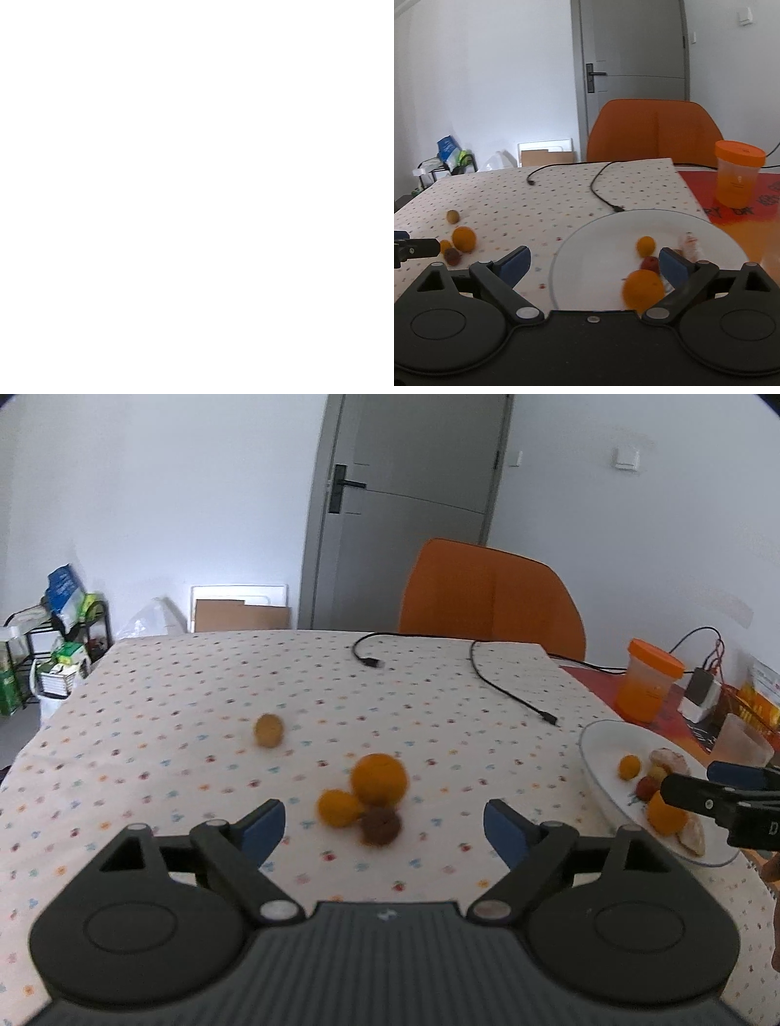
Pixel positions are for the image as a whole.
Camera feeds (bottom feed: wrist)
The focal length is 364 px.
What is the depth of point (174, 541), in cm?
126.2
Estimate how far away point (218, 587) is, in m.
1.426
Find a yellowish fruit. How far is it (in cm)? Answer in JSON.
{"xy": [269, 730], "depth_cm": 27.2}
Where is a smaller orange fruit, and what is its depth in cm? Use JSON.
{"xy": [339, 807], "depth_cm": 21.5}
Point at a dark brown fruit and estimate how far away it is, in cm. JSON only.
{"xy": [380, 826], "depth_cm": 20.8}
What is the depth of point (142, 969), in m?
0.036
